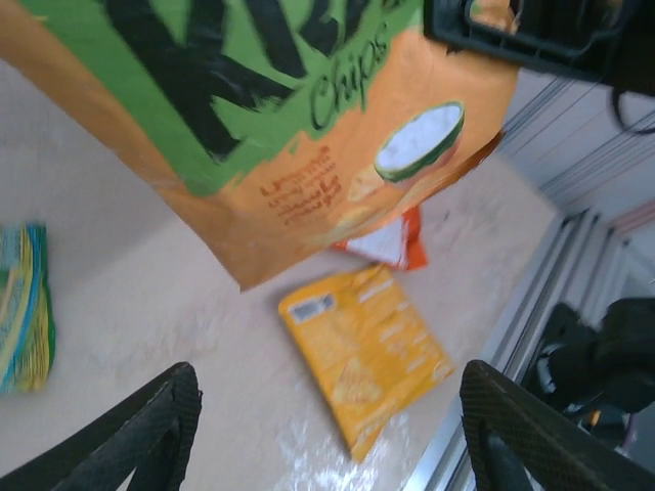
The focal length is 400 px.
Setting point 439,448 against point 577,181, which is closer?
point 439,448

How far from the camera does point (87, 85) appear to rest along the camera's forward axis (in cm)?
9.3

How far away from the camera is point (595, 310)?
52.6 centimetres

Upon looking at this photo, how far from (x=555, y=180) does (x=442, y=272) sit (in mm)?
323

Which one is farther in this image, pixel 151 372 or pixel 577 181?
pixel 577 181

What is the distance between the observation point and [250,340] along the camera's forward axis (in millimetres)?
353

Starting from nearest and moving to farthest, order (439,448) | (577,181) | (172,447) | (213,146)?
(172,447) < (213,146) < (439,448) < (577,181)

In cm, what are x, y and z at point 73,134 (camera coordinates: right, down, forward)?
(-24.0, -10.4, 37.8)

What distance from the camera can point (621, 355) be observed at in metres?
0.350

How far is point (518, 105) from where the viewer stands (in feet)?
1.991

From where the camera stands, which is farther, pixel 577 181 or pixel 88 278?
pixel 577 181

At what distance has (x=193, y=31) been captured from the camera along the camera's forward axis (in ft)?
0.300

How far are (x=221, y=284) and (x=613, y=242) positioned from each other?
59.2 centimetres

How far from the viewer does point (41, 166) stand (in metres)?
0.355

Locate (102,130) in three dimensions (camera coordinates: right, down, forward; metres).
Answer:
(-0.059, -0.030, 0.107)

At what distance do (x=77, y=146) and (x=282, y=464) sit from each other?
0.341 meters

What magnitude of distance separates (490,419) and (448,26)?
12.5cm

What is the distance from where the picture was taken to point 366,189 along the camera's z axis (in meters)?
0.157

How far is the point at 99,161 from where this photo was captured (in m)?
0.376

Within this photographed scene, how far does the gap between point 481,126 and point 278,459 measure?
0.949 feet

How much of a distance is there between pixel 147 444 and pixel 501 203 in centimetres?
56.7

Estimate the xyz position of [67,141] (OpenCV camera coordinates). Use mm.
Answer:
(-242, -96, 373)

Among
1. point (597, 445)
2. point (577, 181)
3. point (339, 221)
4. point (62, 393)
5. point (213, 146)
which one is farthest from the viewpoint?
point (577, 181)
